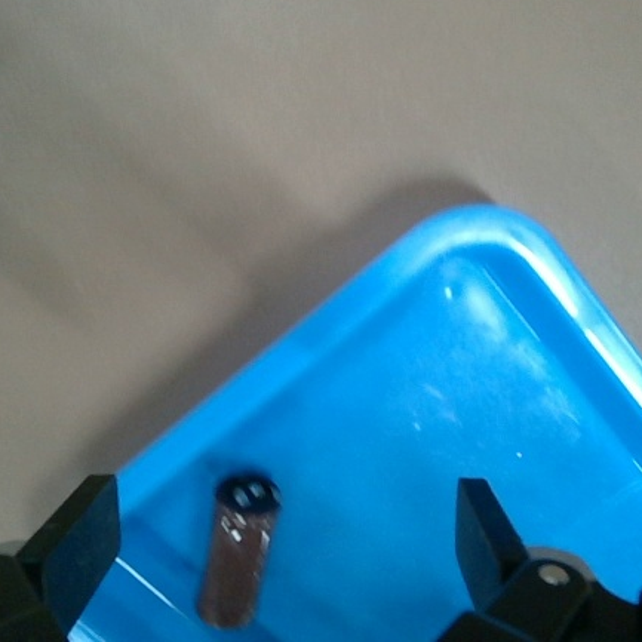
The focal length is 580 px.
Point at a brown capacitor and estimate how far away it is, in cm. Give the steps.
Pixel: (248, 500)
Edge pixels: (211, 547), (265, 556)
Apparent span = √((265 − 211)² + (556 − 547)²) = 55 px
Real span ≈ 2.3 cm
Distance = focal length × real span / apparent span = 580 × 2.3 / 55 = 24.3 cm
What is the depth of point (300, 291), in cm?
23.8
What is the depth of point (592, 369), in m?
0.23
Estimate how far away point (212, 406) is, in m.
0.22
